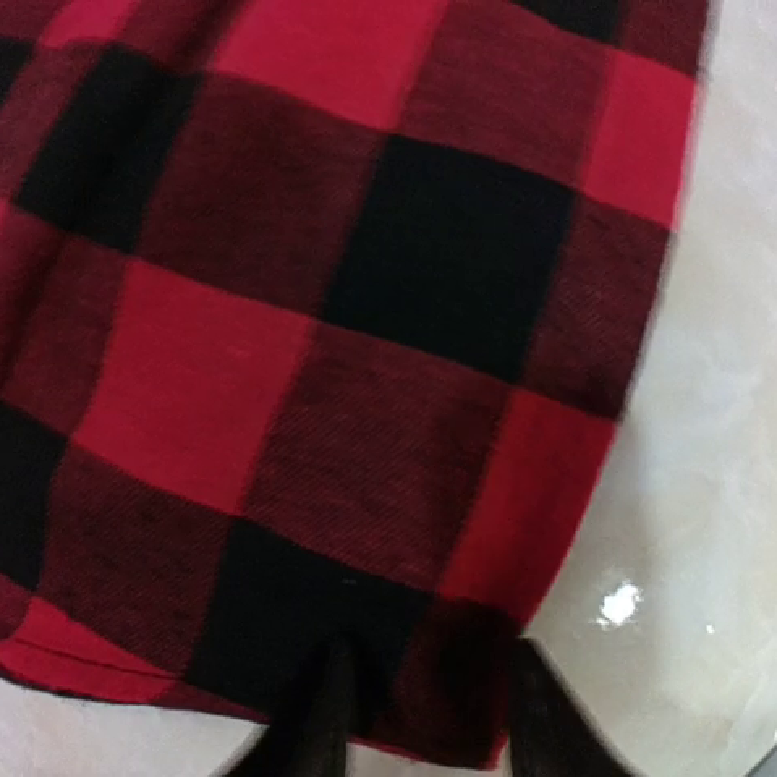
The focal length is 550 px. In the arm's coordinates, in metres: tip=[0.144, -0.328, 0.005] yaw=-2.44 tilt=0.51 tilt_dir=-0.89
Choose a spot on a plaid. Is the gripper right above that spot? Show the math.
Plaid: pixel (285, 279)
Where the gripper would land: (429, 665)
Error right in the image ~ -0.025 m
Error up in the image ~ 0.071 m
Image right, in the arm's axes = (cos(yaw), sin(yaw)) = (cos(-2.44), sin(-2.44)) = (-0.764, -0.645)
Image up, in the arm's axes = (-sin(yaw), cos(yaw)) = (0.645, -0.764)
Move = error right * image right + error up * image up = -0.025 * (-0.764, -0.645) + 0.071 * (0.645, -0.764) = (0.065, -0.038) m
New position = tip + move = (0.144, -0.328) + (0.065, -0.038) = (0.209, -0.366) m
Length of the move = sqrt(0.065**2 + (-0.038)**2) = 0.075 m
Lined up (within 0.02 m)? 0.075 >= 0.02, so no
